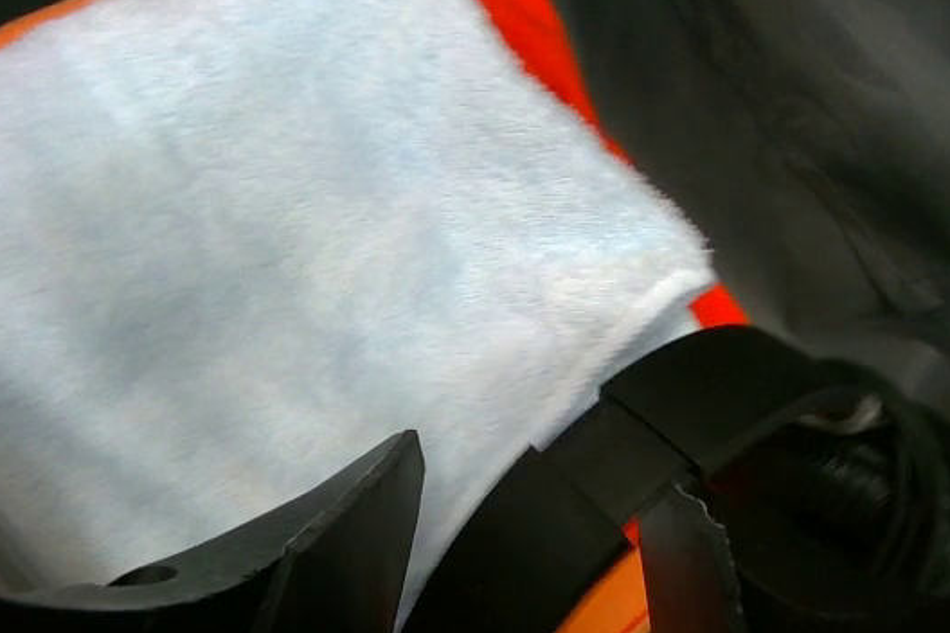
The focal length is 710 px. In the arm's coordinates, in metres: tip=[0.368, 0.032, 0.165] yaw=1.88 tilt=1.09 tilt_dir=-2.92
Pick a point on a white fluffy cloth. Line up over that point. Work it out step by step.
White fluffy cloth: pixel (288, 240)
Where the gripper would land: (526, 453)
Error right in the image: about -0.054 m
Error up in the image: about 0.050 m
Image right, in the arm's axes = (cos(yaw), sin(yaw)) = (cos(1.88), sin(1.88)) = (-0.304, 0.953)
Image up, in the arm's axes = (-sin(yaw), cos(yaw)) = (-0.953, -0.304)
Move = error right * image right + error up * image up = -0.054 * (-0.304, 0.953) + 0.050 * (-0.953, -0.304) = (-0.031, -0.067) m
Goal = tip + move = (0.368, 0.032) + (-0.031, -0.067) = (0.337, -0.035) m
Length of the move = sqrt((-0.031)^2 + (-0.067)^2) = 0.074 m
Lined up to begin with (within 0.02 m)? 0.074 >= 0.02, so no
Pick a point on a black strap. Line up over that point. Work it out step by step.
Black strap: pixel (522, 529)
Where the gripper would land: (526, 453)
Error right in the image: about -0.002 m
Error up in the image: about -0.015 m
Image right, in the arm's axes = (cos(yaw), sin(yaw)) = (cos(1.88), sin(1.88)) = (-0.304, 0.953)
Image up, in the arm's axes = (-sin(yaw), cos(yaw)) = (-0.953, -0.304)
Move = error right * image right + error up * image up = -0.002 * (-0.304, 0.953) + (-0.015) * (-0.953, -0.304) = (0.015, 0.003) m
Goal = tip + move = (0.368, 0.032) + (0.015, 0.003) = (0.383, 0.035) m
Length of the move = sqrt(0.015^2 + 0.003^2) = 0.015 m
Lined up to begin with (within 0.02 m)? 0.015 < 0.02, so yes
